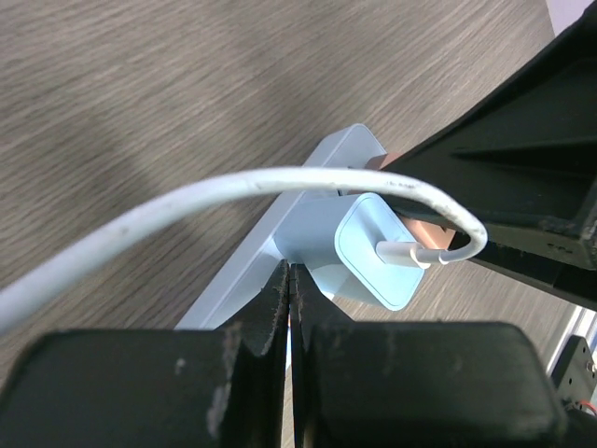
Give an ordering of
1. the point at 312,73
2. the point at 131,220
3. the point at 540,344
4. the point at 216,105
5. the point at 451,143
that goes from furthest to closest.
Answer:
the point at 540,344, the point at 312,73, the point at 216,105, the point at 451,143, the point at 131,220

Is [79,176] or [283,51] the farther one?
[283,51]

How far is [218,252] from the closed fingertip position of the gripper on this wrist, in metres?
0.038

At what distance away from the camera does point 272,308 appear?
0.317ft

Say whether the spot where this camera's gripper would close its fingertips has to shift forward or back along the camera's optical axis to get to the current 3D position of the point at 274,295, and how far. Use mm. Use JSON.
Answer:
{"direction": "back", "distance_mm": 42}

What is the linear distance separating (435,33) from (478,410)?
10.88 inches

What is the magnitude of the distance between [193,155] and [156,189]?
2.2 cm

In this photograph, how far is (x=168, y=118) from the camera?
0.506 ft

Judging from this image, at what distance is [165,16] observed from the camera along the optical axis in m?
0.153

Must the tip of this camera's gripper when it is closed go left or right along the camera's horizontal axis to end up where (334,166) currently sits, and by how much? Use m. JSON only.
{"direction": "right", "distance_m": 0.019}

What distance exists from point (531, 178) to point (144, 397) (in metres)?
0.105

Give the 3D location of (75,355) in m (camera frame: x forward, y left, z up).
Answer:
(0.032, 0.020, -0.012)

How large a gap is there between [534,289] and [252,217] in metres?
0.293

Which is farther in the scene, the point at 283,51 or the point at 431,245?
the point at 283,51

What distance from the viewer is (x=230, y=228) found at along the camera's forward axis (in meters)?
0.170

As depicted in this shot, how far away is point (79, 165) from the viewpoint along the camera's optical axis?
137 millimetres

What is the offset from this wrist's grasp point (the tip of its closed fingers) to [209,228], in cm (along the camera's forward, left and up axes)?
(1.5, 3.7, 1.7)

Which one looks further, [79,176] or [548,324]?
[548,324]

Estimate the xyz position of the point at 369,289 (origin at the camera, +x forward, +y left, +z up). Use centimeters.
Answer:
(12.4, -2.4, -2.2)

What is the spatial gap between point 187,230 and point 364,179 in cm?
11.4

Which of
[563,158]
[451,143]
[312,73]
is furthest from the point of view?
[312,73]

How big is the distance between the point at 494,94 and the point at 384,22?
0.140 meters

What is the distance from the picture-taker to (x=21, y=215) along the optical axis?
0.417 feet

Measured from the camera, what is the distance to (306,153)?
0.633 feet

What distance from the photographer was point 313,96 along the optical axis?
19.5 centimetres

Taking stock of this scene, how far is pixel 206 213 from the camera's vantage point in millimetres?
164

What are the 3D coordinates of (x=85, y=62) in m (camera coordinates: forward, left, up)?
(0.137, 0.081, 0.062)
